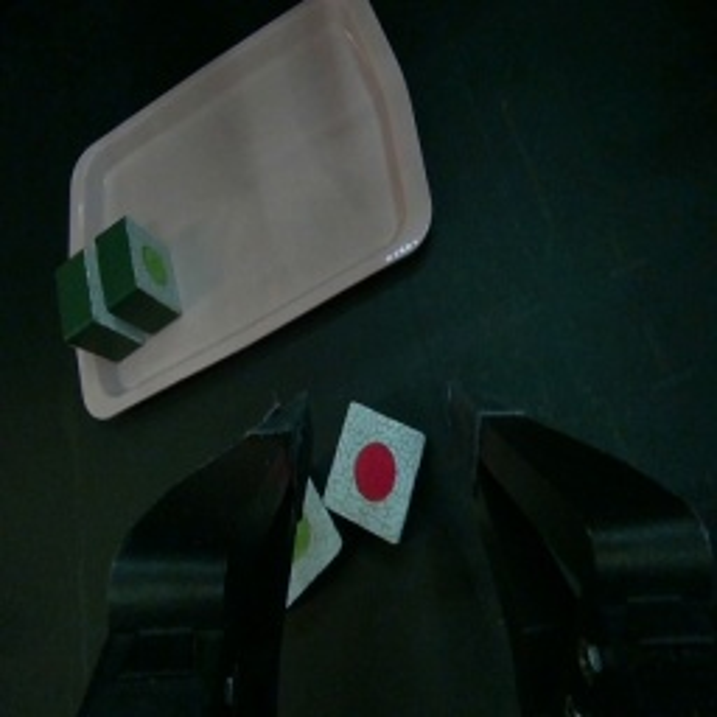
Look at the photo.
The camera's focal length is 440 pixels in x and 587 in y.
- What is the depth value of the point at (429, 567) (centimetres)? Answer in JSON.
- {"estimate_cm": 19.2}
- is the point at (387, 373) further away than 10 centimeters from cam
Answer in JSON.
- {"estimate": true}
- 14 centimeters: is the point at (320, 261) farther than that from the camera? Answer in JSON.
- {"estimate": true}
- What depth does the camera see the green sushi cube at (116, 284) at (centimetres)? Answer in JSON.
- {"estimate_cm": 23.4}
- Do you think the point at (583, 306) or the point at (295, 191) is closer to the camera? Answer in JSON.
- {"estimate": "point at (583, 306)"}
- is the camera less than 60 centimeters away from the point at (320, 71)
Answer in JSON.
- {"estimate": true}
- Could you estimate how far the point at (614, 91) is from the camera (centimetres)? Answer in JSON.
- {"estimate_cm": 21.2}
